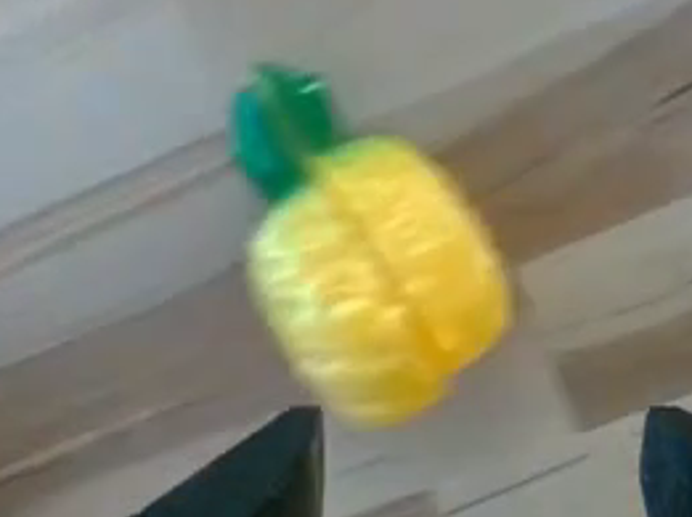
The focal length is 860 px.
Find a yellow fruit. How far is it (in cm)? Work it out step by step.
Pixel: (375, 274)
Edge pixels: (263, 314), (428, 157)
Apparent size = √((428 - 263)² + (314 - 157)²) = 228 px
True size ≈ 4.6 cm
Distance from the camera = focal length × true size / apparent size = 860 × 4.6 / 228 = 17.4 cm
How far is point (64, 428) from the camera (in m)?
0.220
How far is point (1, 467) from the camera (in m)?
0.224
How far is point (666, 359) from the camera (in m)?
0.203
